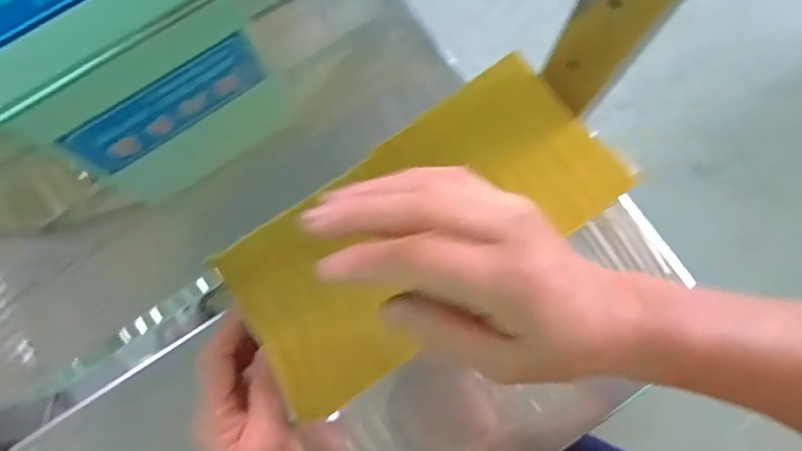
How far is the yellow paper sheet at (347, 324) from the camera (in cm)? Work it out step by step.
Edges: (263, 346), (583, 123)
Real span ≈ 23.7 cm
Apparent span = √((583 - 263)² + (346 - 123)²) = 390 px
Focal length ≈ 550 px
Depth = focal length × real span / apparent span = 550 × 23.7 / 390 = 33.4 cm
